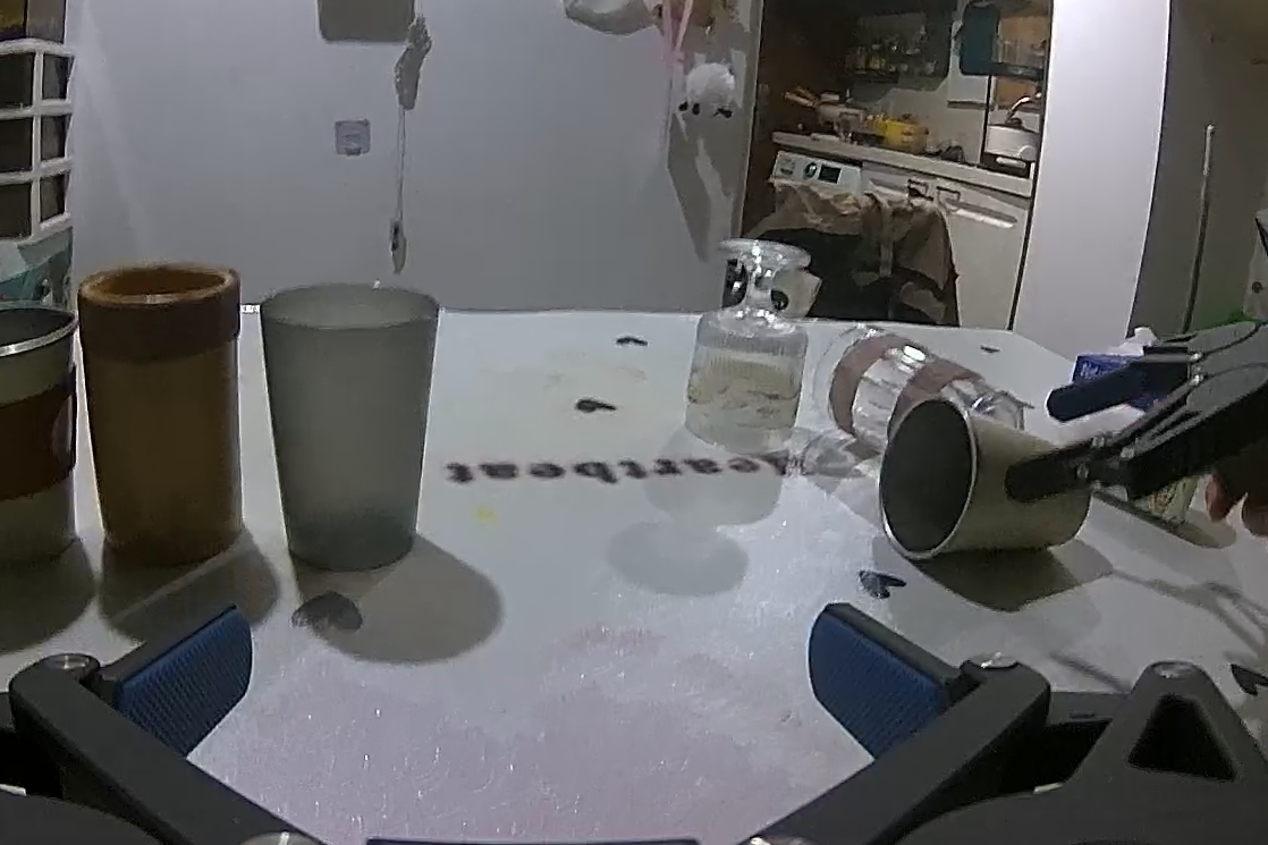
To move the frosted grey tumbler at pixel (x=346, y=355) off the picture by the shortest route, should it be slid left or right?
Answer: left
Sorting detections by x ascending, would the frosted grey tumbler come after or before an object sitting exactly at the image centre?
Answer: before
